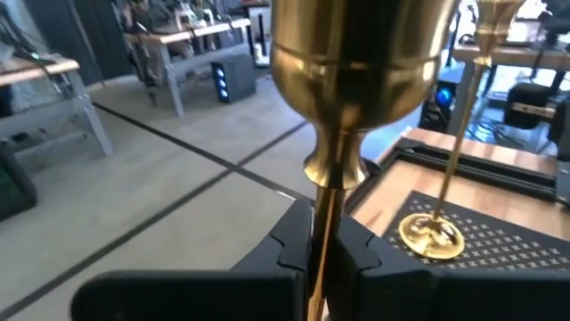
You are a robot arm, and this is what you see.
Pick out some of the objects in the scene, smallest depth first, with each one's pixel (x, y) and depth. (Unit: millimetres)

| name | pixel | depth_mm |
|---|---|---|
| black patterned placemat | [491, 242] | 317 |
| wooden workbench | [376, 211] | 571 |
| black metal frame | [518, 180] | 597 |
| wooden workbench | [554, 60] | 1261 |
| wooden workbench | [17, 69] | 1978 |
| wooden workbench | [169, 34] | 3086 |
| black computer tower | [233, 77] | 3525 |

